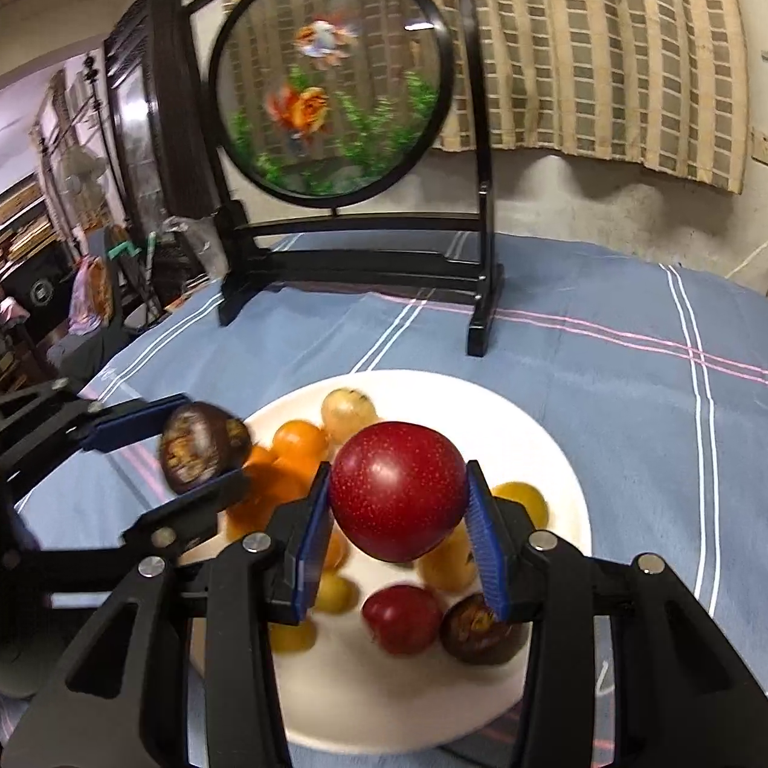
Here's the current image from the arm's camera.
How far is the white plate at (533, 442) located from the round goldfish panel at (327, 86)?
A) 198 mm B) 369 mm C) 106 mm
=> B
How far should the jaws open to grab the red plum at (397, 490)?
A) 62 mm B) 147 mm C) 95 mm D) 40 mm
=> D
Depth estimate for the blue striped tablecloth at (678, 418), please.
A) 229 mm B) 326 mm
=> A
